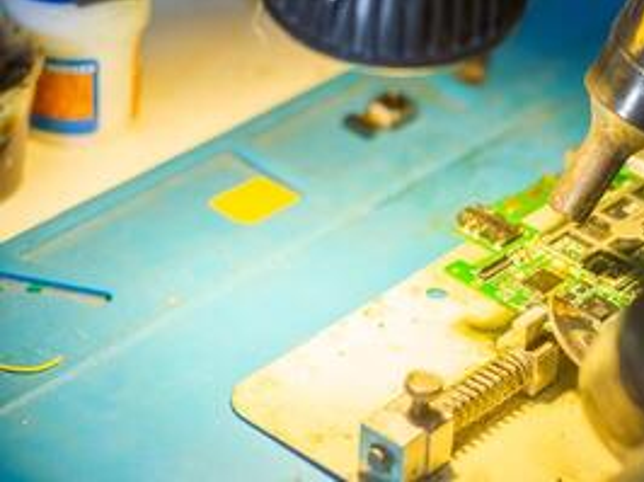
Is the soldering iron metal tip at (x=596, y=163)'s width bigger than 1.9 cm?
no
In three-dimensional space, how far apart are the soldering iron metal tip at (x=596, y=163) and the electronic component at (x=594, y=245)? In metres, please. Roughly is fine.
My estimate is 0.07 m.
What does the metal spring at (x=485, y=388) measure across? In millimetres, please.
8 mm or so.
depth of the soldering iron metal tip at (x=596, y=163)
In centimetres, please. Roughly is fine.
62 cm.
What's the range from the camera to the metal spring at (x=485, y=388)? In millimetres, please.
About 640 mm from the camera.
